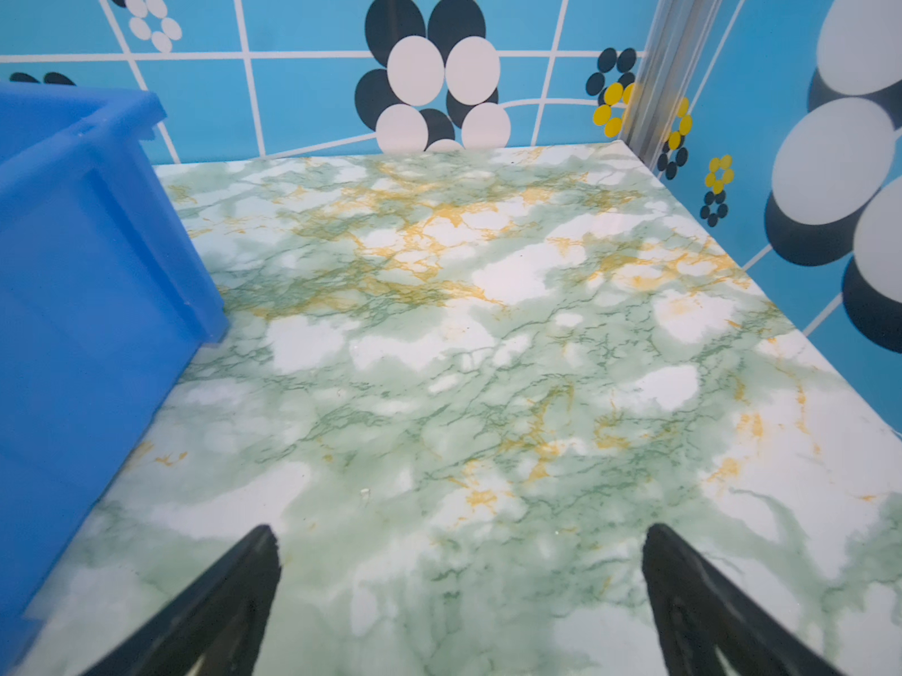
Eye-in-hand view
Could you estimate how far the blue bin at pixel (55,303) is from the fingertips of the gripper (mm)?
About 163 millimeters
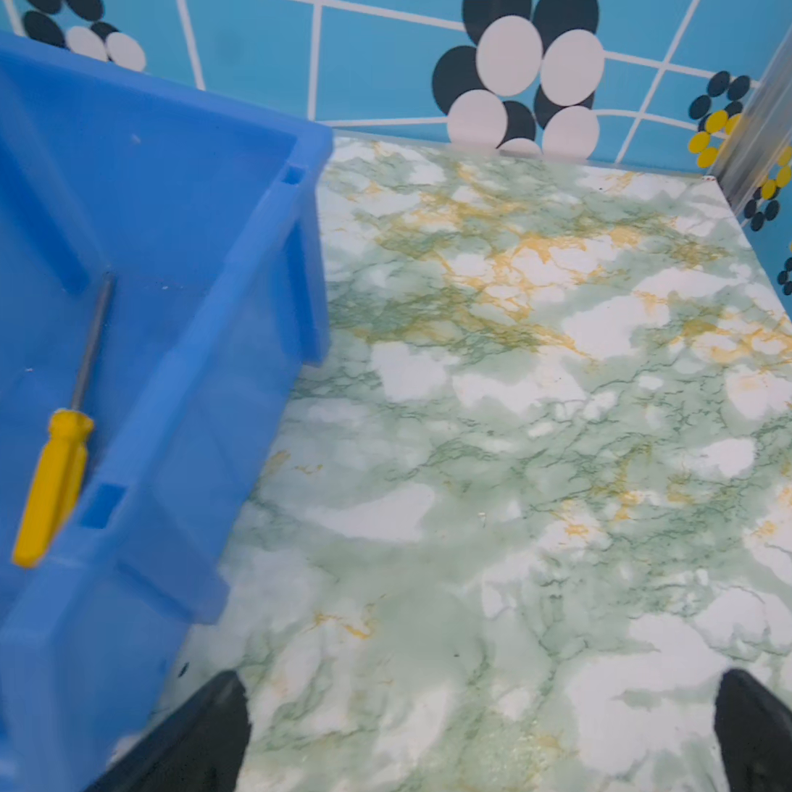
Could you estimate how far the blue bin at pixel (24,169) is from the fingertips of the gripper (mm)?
About 295 millimeters
